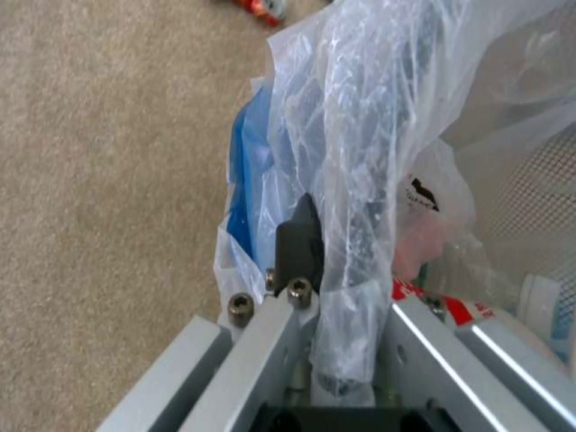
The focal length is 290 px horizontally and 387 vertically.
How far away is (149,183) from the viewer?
34.3 cm

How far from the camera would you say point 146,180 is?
0.343m

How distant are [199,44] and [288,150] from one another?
12.44 inches

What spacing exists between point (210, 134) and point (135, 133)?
0.291ft

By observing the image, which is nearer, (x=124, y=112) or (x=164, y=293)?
(x=164, y=293)

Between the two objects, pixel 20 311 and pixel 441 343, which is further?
pixel 20 311

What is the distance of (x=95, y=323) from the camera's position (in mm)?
293

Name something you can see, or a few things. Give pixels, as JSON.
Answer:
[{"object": "bag", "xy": [360, 149]}]

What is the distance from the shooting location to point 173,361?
7.2cm

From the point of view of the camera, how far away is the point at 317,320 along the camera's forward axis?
0.094 m

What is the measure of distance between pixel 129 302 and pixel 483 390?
0.321 m

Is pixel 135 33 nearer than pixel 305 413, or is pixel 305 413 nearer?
pixel 305 413

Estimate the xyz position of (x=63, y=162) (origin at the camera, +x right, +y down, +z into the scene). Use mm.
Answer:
(-252, -47, 327)

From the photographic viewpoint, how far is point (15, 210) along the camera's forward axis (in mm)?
303

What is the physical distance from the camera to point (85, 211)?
12.54 inches

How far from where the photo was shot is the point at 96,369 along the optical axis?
0.929ft

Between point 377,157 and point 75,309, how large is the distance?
1.061 feet

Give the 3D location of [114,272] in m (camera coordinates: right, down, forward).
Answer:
(-0.184, 0.043, 0.309)
